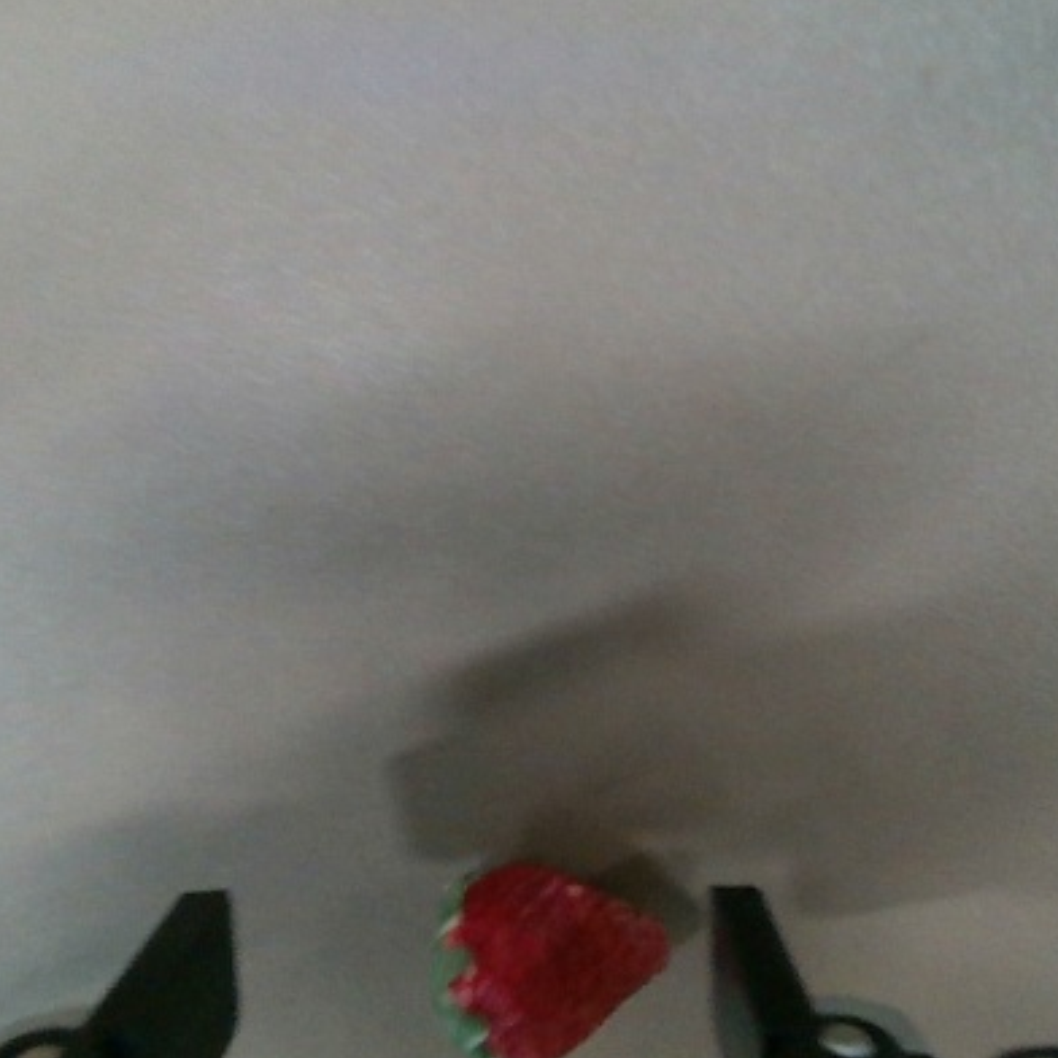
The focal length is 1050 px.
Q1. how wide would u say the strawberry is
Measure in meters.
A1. 0.032

